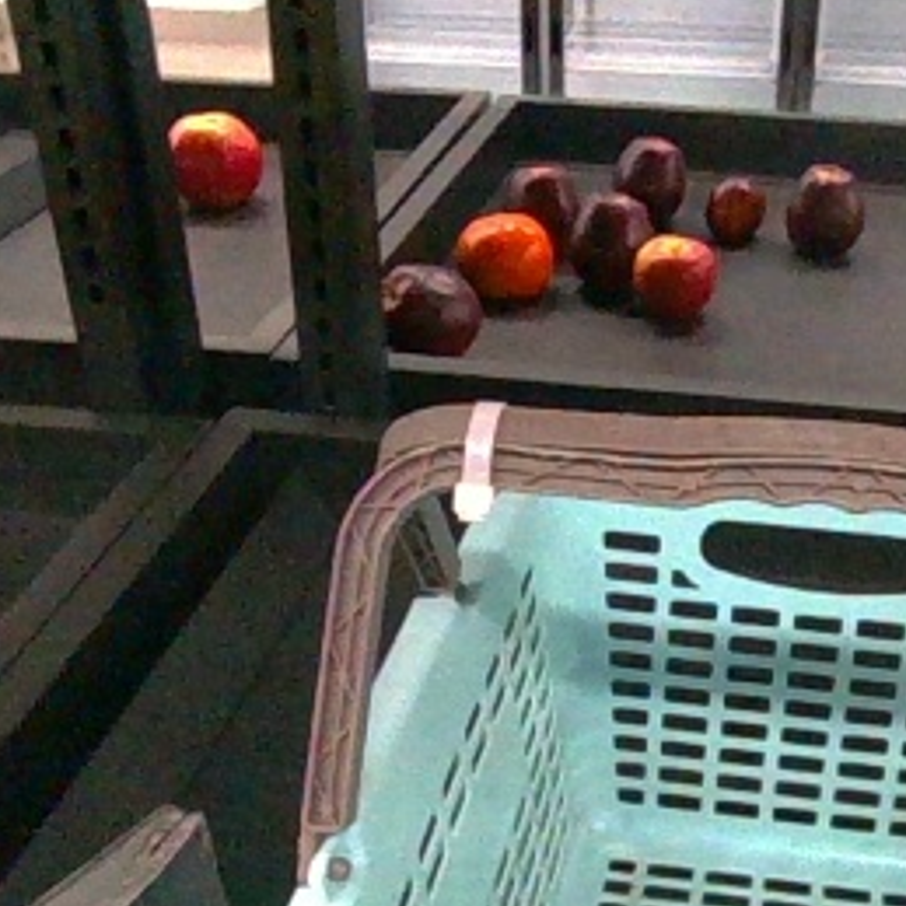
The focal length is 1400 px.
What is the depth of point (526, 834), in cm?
57.4
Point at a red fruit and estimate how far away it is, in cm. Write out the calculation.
Pixel: (673, 271)
Edges: (676, 236), (676, 323)
Apparent size = 323 - 236 = 87 px
Actual size ~ 7.8 cm
Depth = focal length * actual size / apparent size = 1400 * 7.8 / 87 = 125.5 cm
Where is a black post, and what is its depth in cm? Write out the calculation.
Pixel: (341, 243)
Edges: (273, 65), (367, 58)
Apparent size = sqrt((367 - 273)**2 + (65 - 58)**2) = 94 px
Actual size ~ 5.3 cm
Depth = focal length * actual size / apparent size = 1400 * 5.3 / 94 = 78.9 cm
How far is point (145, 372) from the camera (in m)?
0.909
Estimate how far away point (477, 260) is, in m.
1.232
